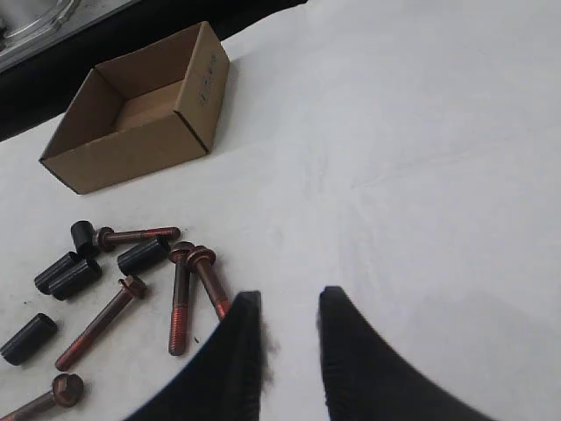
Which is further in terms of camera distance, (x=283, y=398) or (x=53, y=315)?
(x=53, y=315)

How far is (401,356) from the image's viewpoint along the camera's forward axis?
194 mm

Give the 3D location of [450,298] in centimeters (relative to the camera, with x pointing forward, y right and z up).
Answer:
(20.1, 7.7, -4.9)

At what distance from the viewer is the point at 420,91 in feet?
0.983

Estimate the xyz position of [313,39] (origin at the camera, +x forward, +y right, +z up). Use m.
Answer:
(0.421, 0.028, 0.148)

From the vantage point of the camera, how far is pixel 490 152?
0.242 meters

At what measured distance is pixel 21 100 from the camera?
2.272 feet

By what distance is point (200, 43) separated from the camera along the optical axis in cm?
40.6

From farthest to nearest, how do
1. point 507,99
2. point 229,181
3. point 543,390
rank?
point 229,181 → point 507,99 → point 543,390

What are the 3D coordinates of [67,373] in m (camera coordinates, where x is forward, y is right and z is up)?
(0.271, -0.135, -0.112)

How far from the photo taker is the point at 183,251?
0.282m

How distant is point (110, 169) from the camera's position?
0.386 metres

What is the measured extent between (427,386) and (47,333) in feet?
0.959

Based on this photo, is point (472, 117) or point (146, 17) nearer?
point (472, 117)

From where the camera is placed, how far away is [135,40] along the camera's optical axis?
62.8 cm

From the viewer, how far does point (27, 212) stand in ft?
1.411

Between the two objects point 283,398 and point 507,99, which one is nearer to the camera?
point 283,398

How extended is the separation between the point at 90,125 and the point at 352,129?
0.935 ft

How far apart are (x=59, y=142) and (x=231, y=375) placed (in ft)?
1.277

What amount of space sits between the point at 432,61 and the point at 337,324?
26.8 centimetres

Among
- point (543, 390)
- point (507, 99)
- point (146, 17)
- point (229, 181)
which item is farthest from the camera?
point (146, 17)

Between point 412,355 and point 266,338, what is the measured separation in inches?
2.99

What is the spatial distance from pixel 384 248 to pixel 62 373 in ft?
0.701
